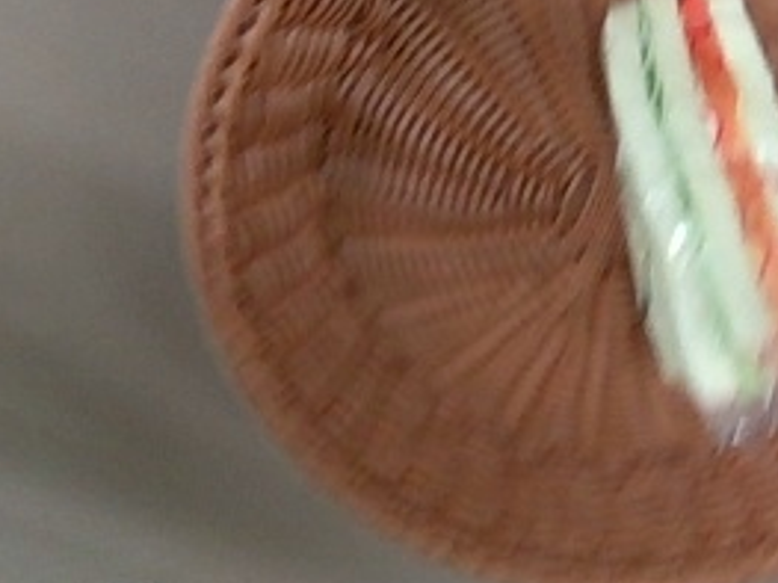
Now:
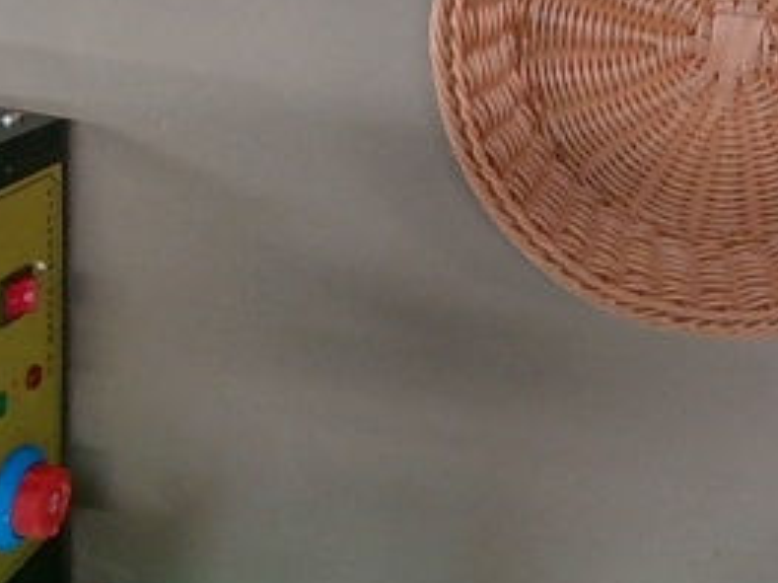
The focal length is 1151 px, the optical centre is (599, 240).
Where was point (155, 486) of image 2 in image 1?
out of view
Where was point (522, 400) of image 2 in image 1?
[250, 559]
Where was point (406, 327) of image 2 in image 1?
[117, 439]
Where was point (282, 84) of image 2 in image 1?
out of view
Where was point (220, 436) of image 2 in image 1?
out of view
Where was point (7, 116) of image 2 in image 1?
out of view
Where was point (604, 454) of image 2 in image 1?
out of view
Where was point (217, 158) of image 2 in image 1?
out of view
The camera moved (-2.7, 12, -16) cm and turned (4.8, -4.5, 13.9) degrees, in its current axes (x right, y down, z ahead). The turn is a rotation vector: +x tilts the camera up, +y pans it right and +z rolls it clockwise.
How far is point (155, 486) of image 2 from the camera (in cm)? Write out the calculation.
In image 1: out of view, so can't triangulate
Depth by eye ≈ 69.5 cm
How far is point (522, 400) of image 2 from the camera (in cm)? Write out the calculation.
In image 1: (250, 559)
Lens distortion: small
Without the rotation = (250, 559) rotated by (-4.8, 4.5, -13.9) degrees = (436, 723)
Disparity in y = 723 − 400 = 323 px
Pixels from centre = 723 − 240 = 483 px
Depth = (focal length × move down − pixels from centre × move ahead) / disparity = (1151 × 12 − 483 × (-16)) / 323 = (13812 − (-7728)) / 323 = 21540 / 323 = 66.7 cm
